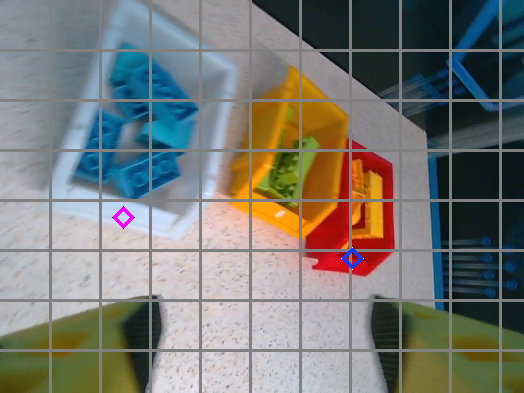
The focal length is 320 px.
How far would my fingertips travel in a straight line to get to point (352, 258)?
39.8 cm.
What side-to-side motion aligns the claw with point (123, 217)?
Left by 12.4 cm.
